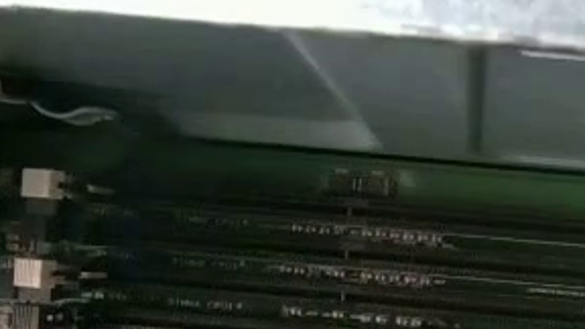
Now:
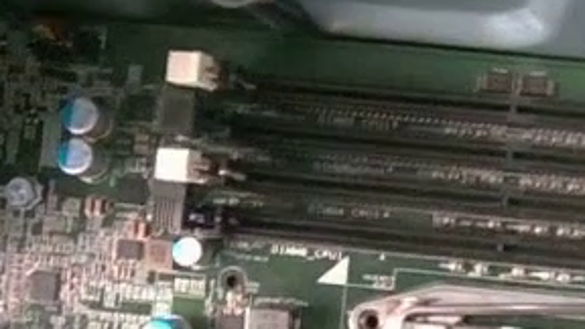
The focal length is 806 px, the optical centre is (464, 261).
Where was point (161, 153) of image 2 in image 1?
[19, 262]
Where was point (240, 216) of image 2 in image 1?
[103, 311]
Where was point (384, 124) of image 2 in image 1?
[235, 223]
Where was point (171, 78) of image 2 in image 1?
[26, 193]
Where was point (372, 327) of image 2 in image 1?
out of view
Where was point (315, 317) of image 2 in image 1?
out of view
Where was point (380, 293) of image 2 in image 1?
out of view
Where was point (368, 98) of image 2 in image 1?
[219, 199]
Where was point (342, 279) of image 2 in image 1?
out of view
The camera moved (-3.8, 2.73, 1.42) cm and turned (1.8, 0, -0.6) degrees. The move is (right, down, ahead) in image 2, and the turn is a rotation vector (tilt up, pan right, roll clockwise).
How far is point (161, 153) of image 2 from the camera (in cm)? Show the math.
In image 1: (19, 262)
Lens distortion: small
With the camera's turn undone = (19, 262) rotated by (-1.8, 0, 0.6) degrees = (19, 283)
Shift in x = 19 − 161 = -142 px
Pixels from centre = 19 − 464 = -445 px
Depth = (focal length × move right − pixels from centre × move ahead) / shift = (806 × (-3.8) − (-445) × 1.42) / (-142) = (-3062.8 − (-631.9)) / (-142) = -2430.9 / (-142) = 17.1 cm
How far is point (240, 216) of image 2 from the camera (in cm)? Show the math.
In image 1: (103, 311)
Lens distortion: small
With the camera's turn undone = (103, 311) rotated by (-1.8, 0, 0.6) degrees = (102, 333)
Shift in x = 102 − 240 = -138 px
Pixels from centre = 102 − 464 = -362 px
Depth = (focal length × move right − pixels from centre × move ahead) / shift = (806 × (-3.8) − (-362) × 1.42) / (-138) = (-3062.8 − (-514.04)) / (-138) = -2548.76 / (-138) = 18.5 cm
